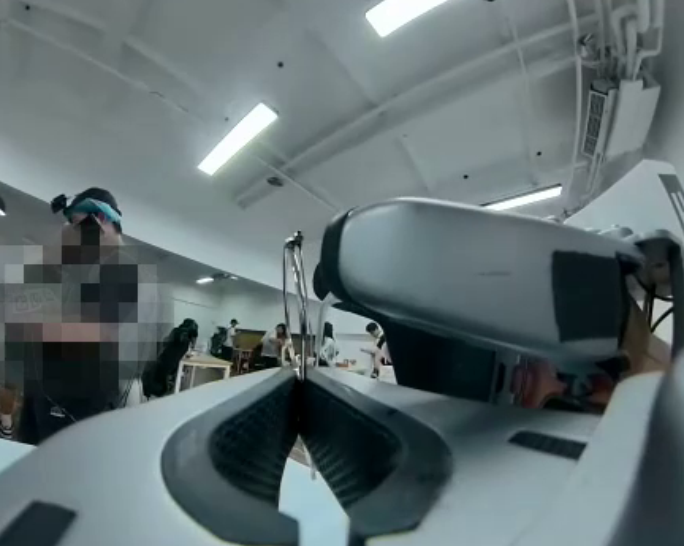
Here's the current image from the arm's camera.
[request] Along the viewing direction, how far away is the point at [203, 146] (feet)? Number only.
[reply] 9
[request] The point at [418, 103] — depth (feet)? Number only.
[reply] 8
[request] How far away from the viewer does the point at [320, 206] sit (feet)? Number only.
[reply] 13
[request] From the point at [418, 103], how far is the point at [203, 146] (feet)? Number only.
[reply] 9
